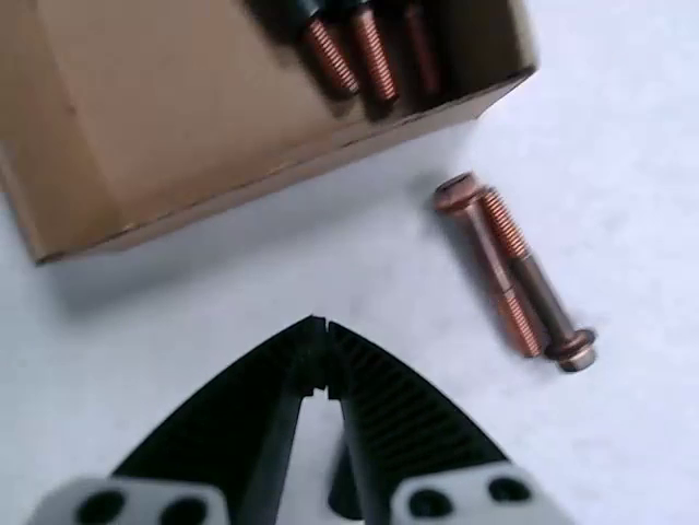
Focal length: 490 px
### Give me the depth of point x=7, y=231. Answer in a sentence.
In camera coordinates, point x=7, y=231 has a depth of 19.7 centimetres.

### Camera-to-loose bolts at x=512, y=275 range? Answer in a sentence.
The scene depth at the loose bolts at x=512, y=275 is 19.2 centimetres.

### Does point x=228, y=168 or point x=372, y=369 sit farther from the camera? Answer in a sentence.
In terms of distance to the camera, between point x=228, y=168 and point x=372, y=369 the larger belongs to point x=228, y=168.

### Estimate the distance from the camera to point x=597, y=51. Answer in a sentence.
Point x=597, y=51 lies at roughly 19.1 centimetres from the camera.

